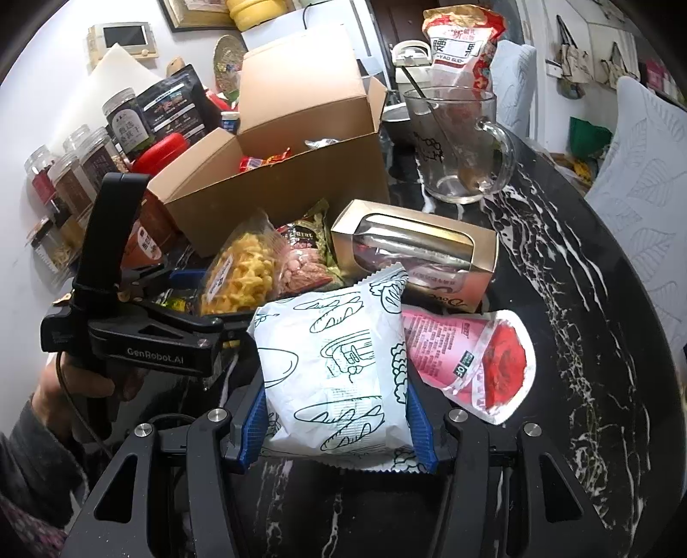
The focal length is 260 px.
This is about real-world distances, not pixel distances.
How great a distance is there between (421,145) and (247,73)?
432 mm

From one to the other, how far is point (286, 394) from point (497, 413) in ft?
0.363

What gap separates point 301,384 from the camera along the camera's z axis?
0.092m

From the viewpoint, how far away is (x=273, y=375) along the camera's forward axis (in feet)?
0.314

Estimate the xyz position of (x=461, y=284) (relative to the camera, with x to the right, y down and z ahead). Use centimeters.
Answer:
(7.1, -0.5, 14.1)

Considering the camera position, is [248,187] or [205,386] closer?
[205,386]

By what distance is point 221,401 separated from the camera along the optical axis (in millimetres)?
165

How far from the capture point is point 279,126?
1.214 feet

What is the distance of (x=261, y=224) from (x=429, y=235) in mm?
122

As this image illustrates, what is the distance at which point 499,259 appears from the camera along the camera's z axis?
0.587ft

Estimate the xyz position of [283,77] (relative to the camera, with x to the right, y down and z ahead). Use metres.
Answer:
(-0.099, -0.390, 0.352)

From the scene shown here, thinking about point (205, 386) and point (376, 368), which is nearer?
point (376, 368)

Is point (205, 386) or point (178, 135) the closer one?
point (205, 386)

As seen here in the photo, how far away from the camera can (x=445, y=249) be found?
0.142 m

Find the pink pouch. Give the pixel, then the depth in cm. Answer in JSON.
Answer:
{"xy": [477, 361], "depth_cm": 13.1}

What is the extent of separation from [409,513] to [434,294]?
128 mm

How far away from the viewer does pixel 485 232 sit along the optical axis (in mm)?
139

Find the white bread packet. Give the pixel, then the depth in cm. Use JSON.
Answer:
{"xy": [339, 378], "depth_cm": 9.2}

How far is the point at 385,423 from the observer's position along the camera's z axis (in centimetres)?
8.3

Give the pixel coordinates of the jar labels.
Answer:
(125, 125)
